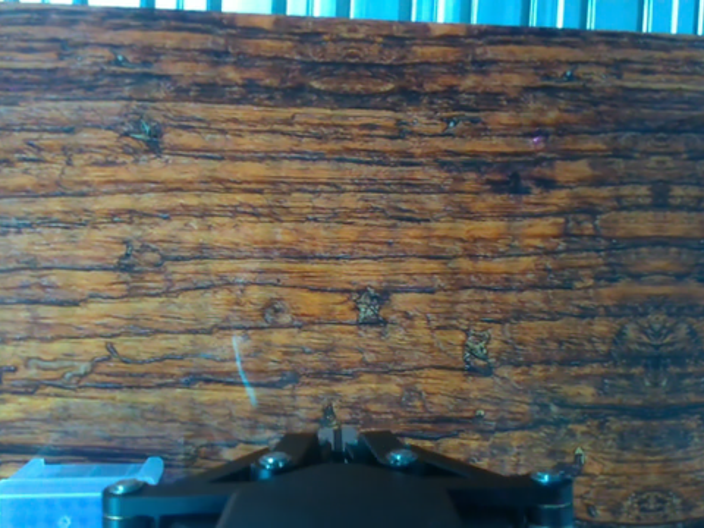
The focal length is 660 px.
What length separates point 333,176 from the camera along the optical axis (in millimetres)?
423

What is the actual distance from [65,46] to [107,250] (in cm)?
12.5

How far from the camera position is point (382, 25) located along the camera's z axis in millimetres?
422

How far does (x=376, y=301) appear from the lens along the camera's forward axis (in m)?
0.429

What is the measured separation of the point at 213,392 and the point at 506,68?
282mm

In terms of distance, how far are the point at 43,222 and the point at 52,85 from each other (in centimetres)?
8.3

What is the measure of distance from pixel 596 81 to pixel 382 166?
15.4 cm

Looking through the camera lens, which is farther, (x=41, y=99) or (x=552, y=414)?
(x=552, y=414)

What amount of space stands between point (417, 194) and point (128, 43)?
20.2 cm

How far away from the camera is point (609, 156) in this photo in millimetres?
441

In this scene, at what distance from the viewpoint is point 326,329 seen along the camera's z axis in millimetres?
427

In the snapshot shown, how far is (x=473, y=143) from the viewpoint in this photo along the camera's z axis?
1.415ft

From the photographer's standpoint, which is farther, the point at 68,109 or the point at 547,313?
the point at 547,313

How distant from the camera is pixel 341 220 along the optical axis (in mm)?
424

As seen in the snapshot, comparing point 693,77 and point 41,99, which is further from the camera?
point 693,77

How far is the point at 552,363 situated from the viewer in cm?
44.4

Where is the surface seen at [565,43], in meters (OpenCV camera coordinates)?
(0.140, -0.145, 0.435)

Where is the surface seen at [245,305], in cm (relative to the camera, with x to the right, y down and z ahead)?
(-6.8, 2.7, 42.1)

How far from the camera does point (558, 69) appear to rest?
0.435 m

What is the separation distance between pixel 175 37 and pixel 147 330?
0.182 metres

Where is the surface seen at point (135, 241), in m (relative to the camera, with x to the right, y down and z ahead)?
(-0.134, -0.014, 0.411)
